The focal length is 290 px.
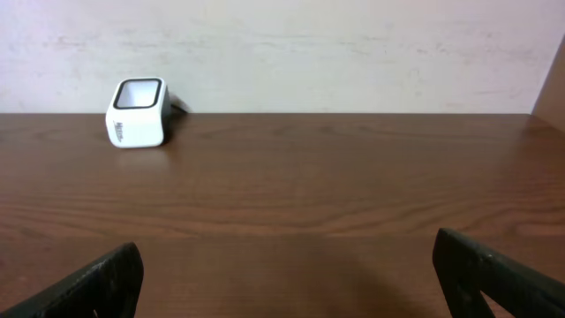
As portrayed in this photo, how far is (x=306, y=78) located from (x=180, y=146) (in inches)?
10.87

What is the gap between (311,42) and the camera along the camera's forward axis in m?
0.54

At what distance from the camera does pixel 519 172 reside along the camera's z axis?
42.9 centimetres

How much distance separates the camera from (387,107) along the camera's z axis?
0.60 metres

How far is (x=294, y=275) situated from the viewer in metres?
0.28

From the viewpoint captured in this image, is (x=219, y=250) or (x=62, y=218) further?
(x=62, y=218)

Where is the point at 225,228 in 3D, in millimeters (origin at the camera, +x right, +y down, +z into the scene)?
(-62, 81, 329)

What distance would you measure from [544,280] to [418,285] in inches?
9.37

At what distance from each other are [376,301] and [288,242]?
0.10 m

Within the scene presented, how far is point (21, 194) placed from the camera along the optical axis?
14.90 inches

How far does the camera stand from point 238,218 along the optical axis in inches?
13.47

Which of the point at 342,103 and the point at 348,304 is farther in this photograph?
the point at 342,103

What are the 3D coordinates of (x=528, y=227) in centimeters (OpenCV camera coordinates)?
(29.1, 8.1, 33.2)

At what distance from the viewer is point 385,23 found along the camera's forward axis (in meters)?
0.52

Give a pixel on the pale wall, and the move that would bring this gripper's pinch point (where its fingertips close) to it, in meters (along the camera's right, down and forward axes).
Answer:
(354, 44), offset (0.141, -0.249, 0.445)

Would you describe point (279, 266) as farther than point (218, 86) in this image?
No

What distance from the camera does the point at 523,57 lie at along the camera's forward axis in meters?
0.55

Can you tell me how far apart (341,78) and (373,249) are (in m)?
0.37
